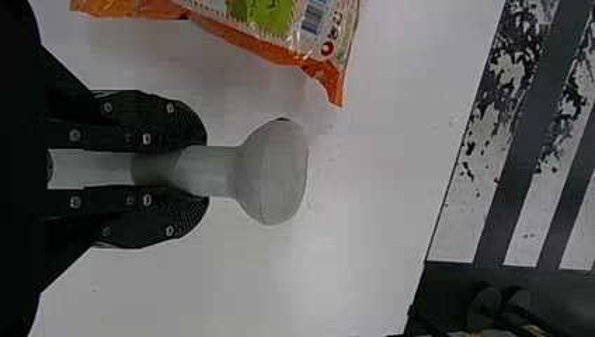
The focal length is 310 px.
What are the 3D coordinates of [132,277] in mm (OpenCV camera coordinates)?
(-155, 101, 277)

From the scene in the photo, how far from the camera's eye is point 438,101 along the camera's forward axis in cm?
39.5

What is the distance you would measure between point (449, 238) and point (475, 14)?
149.5 cm

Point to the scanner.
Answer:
(281,172)

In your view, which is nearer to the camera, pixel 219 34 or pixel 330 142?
pixel 219 34

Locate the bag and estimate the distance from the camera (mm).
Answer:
(281, 27), 236 mm

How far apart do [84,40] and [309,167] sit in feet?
0.73

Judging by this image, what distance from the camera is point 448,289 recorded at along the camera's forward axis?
1.73 m

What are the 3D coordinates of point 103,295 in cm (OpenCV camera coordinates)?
(-17.7, 11.4, 26.9)

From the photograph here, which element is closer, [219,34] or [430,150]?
[219,34]

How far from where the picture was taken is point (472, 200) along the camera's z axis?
5.450 feet

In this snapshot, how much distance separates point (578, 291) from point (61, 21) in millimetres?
3518

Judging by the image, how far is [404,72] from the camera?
0.36 m

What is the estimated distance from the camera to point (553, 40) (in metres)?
1.69

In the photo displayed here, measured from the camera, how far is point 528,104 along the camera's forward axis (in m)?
1.71

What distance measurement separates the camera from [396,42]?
1.146 feet

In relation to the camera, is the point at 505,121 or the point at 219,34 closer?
the point at 219,34

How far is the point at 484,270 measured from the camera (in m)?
1.85

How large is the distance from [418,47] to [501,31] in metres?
1.51
